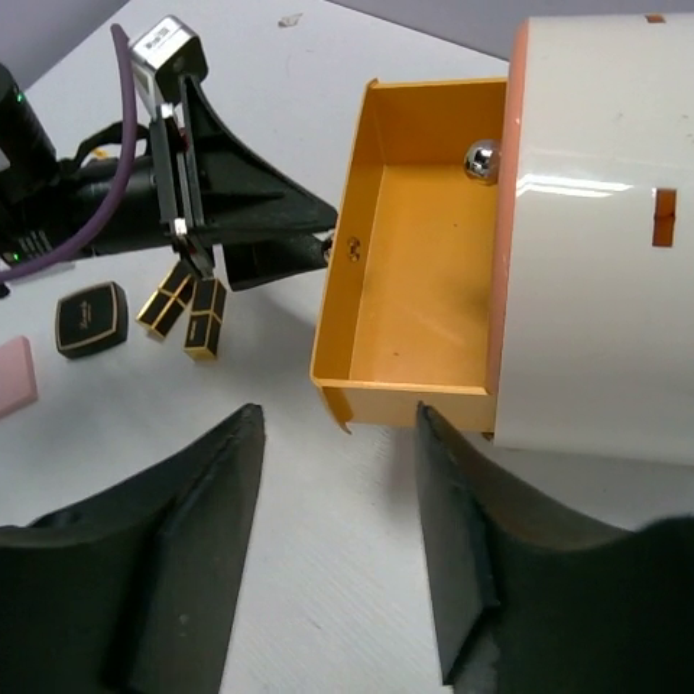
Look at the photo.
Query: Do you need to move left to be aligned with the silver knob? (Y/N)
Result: N
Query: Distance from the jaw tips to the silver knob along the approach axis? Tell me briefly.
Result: Looks like 6.6 inches.
